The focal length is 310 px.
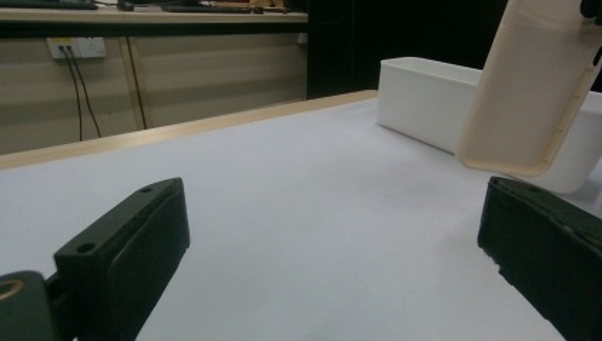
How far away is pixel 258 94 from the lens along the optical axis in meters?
1.75

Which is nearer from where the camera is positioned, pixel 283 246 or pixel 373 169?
pixel 283 246

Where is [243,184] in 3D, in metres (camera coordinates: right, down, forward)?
(-0.059, 0.015, 0.319)

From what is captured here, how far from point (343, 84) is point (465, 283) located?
1.35 metres

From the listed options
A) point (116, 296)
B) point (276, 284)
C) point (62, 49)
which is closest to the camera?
point (116, 296)

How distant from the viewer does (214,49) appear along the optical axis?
4.864 ft

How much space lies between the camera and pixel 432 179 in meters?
0.35

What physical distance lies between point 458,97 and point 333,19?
1152 millimetres

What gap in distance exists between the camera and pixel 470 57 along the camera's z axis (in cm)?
104.3

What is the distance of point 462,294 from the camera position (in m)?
0.21

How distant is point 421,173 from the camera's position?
36.2 centimetres

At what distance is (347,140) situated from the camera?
0.43 metres

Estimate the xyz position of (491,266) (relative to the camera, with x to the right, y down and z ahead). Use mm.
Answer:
(149, 75, 240)

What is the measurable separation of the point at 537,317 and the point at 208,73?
155.8 cm

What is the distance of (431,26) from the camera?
3.725ft

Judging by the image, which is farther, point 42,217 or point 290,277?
point 42,217

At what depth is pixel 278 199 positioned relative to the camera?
0.30m

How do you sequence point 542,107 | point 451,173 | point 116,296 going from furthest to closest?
point 451,173 > point 542,107 > point 116,296

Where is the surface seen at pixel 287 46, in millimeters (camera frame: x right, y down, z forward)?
(-76, -694, 1729)

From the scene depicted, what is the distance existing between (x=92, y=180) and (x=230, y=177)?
13.6 cm

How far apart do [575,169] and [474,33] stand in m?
0.88

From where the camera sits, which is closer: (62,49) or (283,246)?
(283,246)

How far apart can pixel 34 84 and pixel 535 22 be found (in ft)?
4.76
